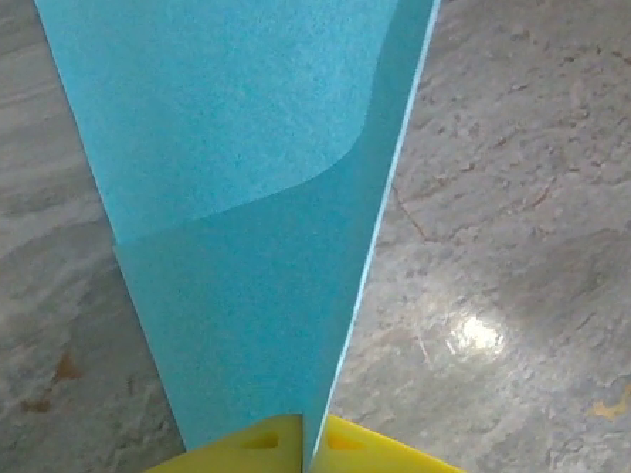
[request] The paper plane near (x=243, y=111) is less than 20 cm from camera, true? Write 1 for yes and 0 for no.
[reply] 1
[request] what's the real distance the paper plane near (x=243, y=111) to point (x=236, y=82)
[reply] roughly 0.5 cm
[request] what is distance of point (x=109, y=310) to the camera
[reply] roughly 9.9 cm
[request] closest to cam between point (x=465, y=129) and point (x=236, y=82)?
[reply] point (x=236, y=82)
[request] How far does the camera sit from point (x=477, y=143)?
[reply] roughly 12.7 cm
